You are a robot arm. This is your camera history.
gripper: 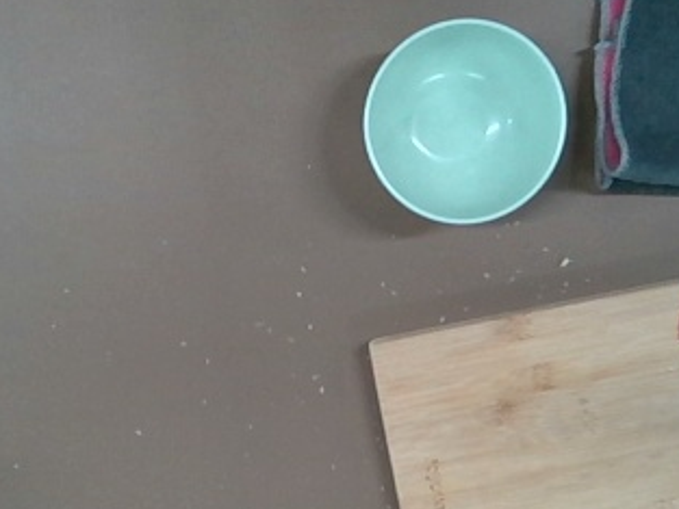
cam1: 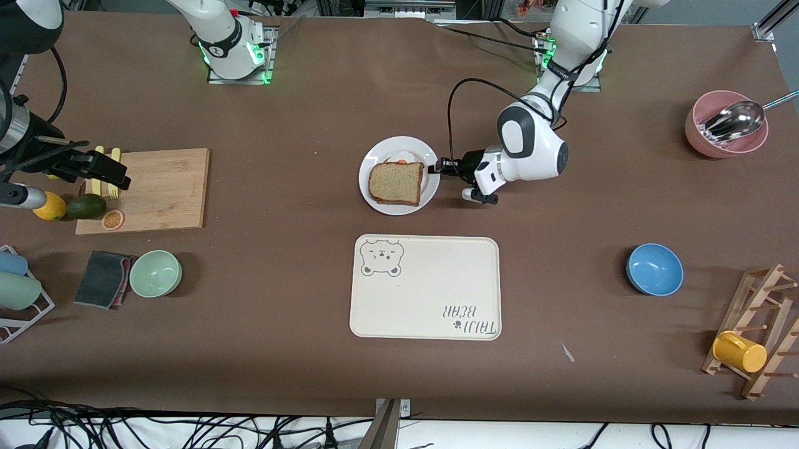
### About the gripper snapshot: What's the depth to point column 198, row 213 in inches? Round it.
About 22 inches

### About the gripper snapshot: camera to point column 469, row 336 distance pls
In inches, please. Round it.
About 22 inches

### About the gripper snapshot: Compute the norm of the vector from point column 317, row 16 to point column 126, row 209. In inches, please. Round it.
About 7 inches

